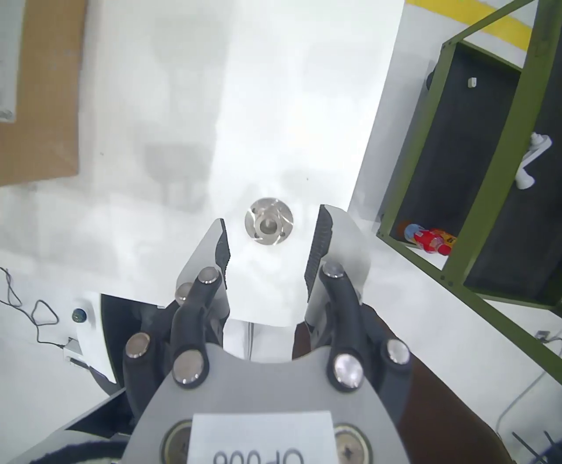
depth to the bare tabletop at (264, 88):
208 millimetres
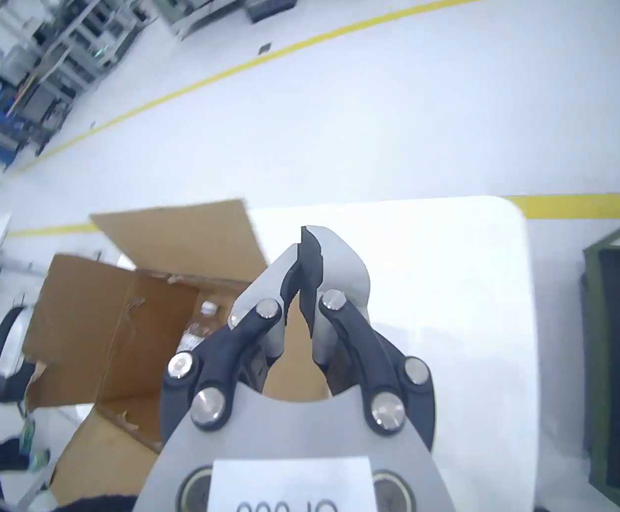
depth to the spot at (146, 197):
1809 millimetres
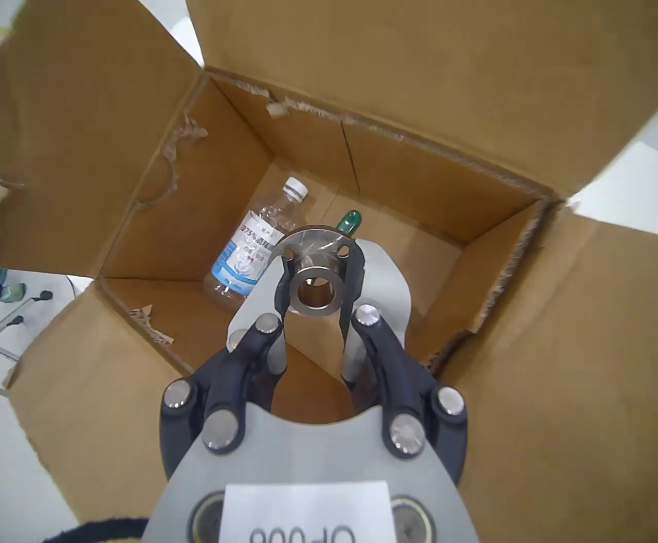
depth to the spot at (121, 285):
239 millimetres
